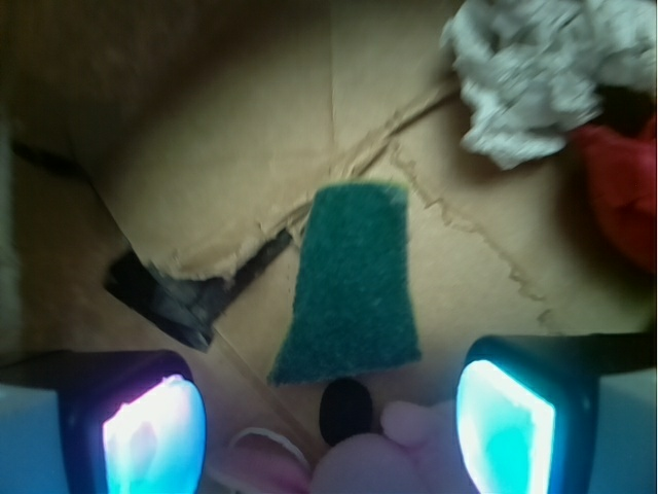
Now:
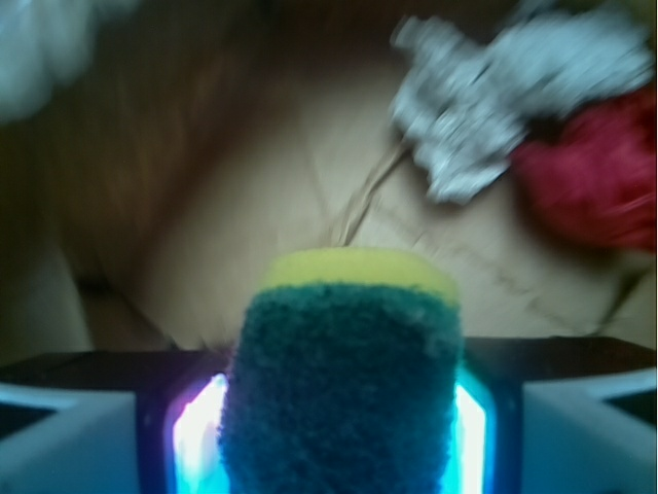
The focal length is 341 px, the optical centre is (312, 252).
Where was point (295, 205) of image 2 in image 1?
[299, 130]
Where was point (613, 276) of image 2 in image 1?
[646, 310]
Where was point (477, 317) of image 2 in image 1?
[473, 311]
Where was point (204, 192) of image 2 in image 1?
[199, 91]
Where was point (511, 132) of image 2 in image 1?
[585, 97]
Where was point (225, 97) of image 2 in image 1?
out of view
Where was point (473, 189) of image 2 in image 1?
[515, 159]
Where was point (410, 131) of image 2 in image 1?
[458, 63]
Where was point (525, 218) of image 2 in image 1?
[565, 215]
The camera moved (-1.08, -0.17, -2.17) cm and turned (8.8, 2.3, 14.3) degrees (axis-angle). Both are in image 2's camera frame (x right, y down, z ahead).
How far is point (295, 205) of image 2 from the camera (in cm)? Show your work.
Match in image 1: (299, 130)
Lens distortion: small
Without the rotation = (299, 130) rotated by (-8.8, -2.3, -14.3) degrees = (264, 194)
Shift in x = 264 - 295 = -31 px
Pixels from centre = 264 - 312 = -48 px
Depth = (focal length * move right - pixels from centre * move ahead) / shift = (341 * (-1.08) - (-48) * (-2.17)) / (-31) = (-368.28 - 104.16) / (-31) = -472.44 / (-31) = 15.2 cm
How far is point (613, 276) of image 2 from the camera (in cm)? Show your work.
Match in image 1: (646, 310)
Lens distortion: too large to triangulate
Estimated depth: about 12.6 cm
